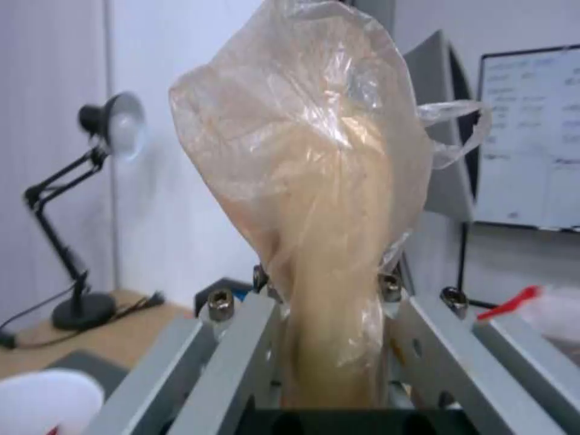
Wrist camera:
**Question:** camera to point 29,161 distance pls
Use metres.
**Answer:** 1.052 metres

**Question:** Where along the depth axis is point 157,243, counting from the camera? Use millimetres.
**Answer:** 904 millimetres

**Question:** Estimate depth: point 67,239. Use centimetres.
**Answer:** 99.1 centimetres

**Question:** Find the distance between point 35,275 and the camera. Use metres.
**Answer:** 1.085 metres

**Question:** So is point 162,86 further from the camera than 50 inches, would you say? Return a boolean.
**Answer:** false

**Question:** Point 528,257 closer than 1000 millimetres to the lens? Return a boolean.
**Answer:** false

